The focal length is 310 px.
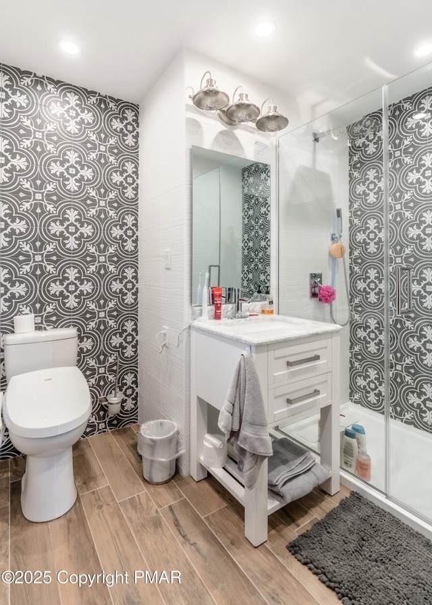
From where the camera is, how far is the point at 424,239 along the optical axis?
6.10ft

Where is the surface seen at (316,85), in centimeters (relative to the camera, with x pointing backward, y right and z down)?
(-215, 69, -148)

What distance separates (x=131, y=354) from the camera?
2432 millimetres

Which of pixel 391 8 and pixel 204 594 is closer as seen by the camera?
pixel 204 594

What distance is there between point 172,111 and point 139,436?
6.33 feet

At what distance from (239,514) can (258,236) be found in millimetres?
1584

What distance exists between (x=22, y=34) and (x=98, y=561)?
2588mm

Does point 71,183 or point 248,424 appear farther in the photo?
point 71,183

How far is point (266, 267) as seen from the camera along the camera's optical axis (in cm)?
215

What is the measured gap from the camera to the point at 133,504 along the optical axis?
1608mm

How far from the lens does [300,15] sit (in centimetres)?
155

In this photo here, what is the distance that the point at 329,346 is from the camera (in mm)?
1615

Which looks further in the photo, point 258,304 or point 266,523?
point 258,304

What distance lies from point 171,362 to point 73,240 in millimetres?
1082

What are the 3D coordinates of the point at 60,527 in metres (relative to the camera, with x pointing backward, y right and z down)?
(-1.46, -0.72, 1.05)

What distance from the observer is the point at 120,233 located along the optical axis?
2.35 m

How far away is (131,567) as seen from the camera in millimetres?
1260

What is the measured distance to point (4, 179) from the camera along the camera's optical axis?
1.92m

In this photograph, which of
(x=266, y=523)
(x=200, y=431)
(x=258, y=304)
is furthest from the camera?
(x=258, y=304)

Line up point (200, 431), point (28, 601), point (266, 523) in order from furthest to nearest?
point (200, 431)
point (266, 523)
point (28, 601)

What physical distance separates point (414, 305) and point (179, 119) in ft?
5.89

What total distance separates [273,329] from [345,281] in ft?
2.82

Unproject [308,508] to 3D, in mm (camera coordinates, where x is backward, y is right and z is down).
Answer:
(-1559, 460, 1022)
